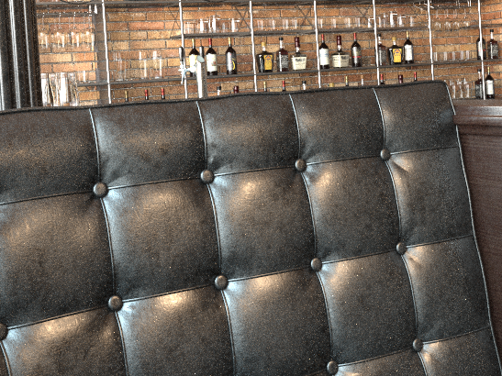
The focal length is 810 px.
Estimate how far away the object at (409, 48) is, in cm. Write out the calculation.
Edges: (408, 33), (408, 64)
Real size ≈ 27.1 cm
Size in pixels = 64 − 33 = 31 px
Depth = focal length × real size ÷ size in pixels = 810 × 27.1 ÷ 31 = 708.1 cm
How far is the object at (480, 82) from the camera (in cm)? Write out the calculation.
Edges: (479, 70), (481, 99)
Real size ≈ 27.3 cm
Size in pixels = √((481 − 479)² + (99 − 70)²) = 29 px
Depth = focal length × real size ÷ size in pixels = 810 × 27.3 ÷ 29 = 762.5 cm
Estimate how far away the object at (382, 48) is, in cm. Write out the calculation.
Edges: (380, 33), (383, 66)
Real size ≈ 28.9 cm
Size in pixels = √((383 − 380)² + (66 − 33)²) = 33 px
Depth = focal length × real size ÷ size in pixels = 810 × 28.9 ÷ 33 = 709.4 cm
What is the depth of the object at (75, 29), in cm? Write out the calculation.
Edges: (73, 11), (75, 48)
Real size ≈ 26.2 cm
Size in pixels = √((75 − 73)² + (48 − 11)²) = 37 px
Depth = focal length × real size ÷ size in pixels = 810 × 26.2 ÷ 37 = 573.6 cm
